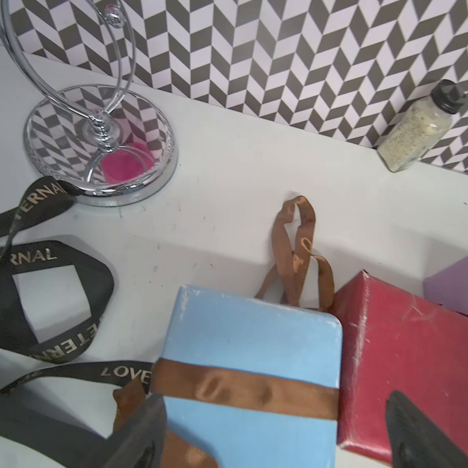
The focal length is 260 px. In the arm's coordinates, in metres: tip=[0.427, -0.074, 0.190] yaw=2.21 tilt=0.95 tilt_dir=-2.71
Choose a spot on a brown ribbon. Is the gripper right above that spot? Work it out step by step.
Brown ribbon: at (218, 385)
Spot straight below the gripper: (216, 386)
Error right in the picture: about 0.001 m
Error up in the picture: about 0.000 m
Picture right, in the arm's axes = (cos(yaw), sin(yaw)) = (cos(2.21), sin(2.21)) = (-0.597, 0.803)
Picture up, in the arm's axes = (-sin(yaw), cos(yaw)) = (-0.803, -0.597)
Move = error right * picture right + error up * picture up = 0.001 * (-0.597, 0.803) + 0.000 * (-0.803, -0.597) = (-0.001, 0.001) m
Target = tip + move = (0.427, -0.074) + (-0.001, 0.001) = (0.426, -0.073) m
Distance to move = sqrt((-0.001)^2 + 0.001^2) = 0.001 m
Lined up (within 0.02 m)? 0.001 < 0.02, so yes
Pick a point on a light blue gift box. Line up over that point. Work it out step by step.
Light blue gift box: at (226, 330)
Spot straight below the gripper: (216, 386)
Error right in the picture: about 0.005 m
Error up in the picture: about 0.035 m
Picture right, in the arm's axes = (cos(yaw), sin(yaw)) = (cos(2.21), sin(2.21)) = (-0.597, 0.803)
Picture up, in the arm's axes = (-sin(yaw), cos(yaw)) = (-0.803, -0.597)
Move = error right * picture right + error up * picture up = 0.005 * (-0.597, 0.803) + 0.035 * (-0.803, -0.597) = (-0.031, -0.017) m
Target = tip + move = (0.427, -0.074) + (-0.031, -0.017) = (0.396, -0.091) m
Distance to move = sqrt((-0.031)^2 + (-0.017)^2) = 0.035 m
Lined up before moving (within 0.02 m)? 0.035 >= 0.02, so no
